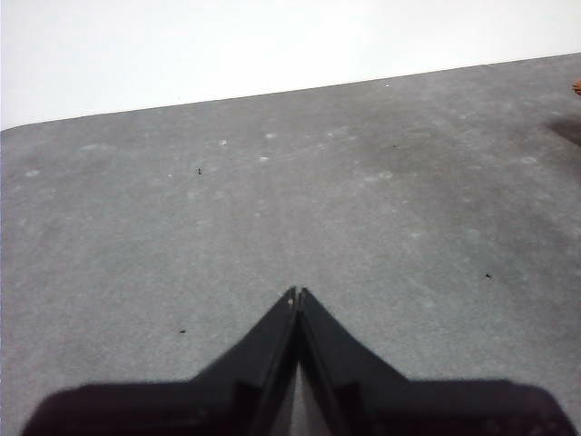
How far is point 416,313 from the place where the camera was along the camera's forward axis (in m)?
0.27

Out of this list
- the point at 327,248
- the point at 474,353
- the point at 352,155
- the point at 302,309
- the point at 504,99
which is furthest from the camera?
the point at 504,99

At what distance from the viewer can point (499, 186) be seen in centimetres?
39.3

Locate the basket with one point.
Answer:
(576, 88)

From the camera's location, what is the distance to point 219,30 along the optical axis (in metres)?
0.64

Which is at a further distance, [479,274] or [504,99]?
[504,99]

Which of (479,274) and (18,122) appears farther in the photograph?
(18,122)

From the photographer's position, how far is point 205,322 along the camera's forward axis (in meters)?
0.28

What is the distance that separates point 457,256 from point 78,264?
30.6cm

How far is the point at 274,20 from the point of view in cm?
64.8

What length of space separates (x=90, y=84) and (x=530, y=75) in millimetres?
701

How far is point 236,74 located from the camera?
2.232 ft

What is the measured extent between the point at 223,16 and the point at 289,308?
628mm

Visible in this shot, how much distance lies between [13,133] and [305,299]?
70.5cm

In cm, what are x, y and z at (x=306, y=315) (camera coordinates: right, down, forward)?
(0.2, 2.6, 11.0)

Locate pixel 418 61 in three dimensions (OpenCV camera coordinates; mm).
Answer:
(208, -272, 716)

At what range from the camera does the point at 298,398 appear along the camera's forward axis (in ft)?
0.75

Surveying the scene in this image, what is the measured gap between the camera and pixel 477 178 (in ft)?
1.34
